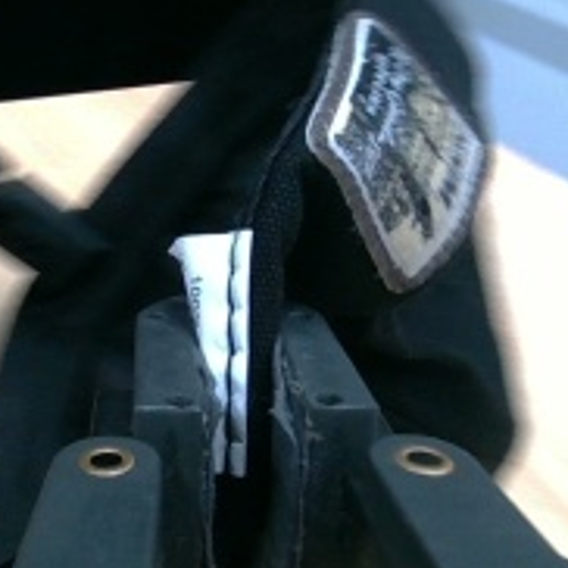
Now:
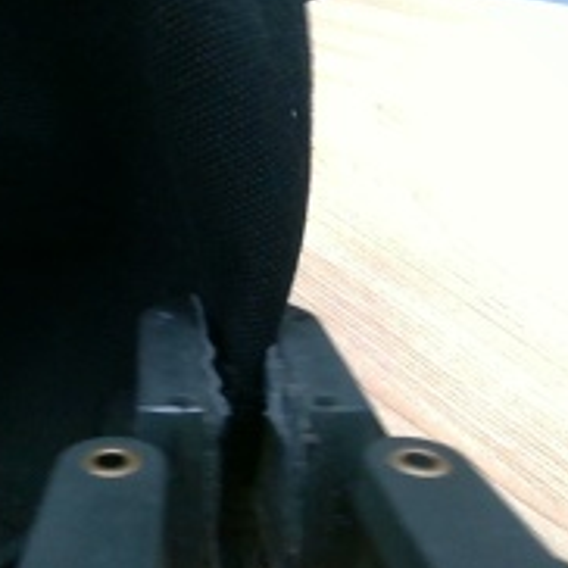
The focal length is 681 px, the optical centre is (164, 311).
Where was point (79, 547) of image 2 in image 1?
on the gripper
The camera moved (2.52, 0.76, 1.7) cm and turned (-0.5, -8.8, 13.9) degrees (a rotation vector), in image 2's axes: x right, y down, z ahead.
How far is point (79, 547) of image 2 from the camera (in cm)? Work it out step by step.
In image 1: it moves with the camera, so can't triangulate
Depth by eye: about 5.8 cm
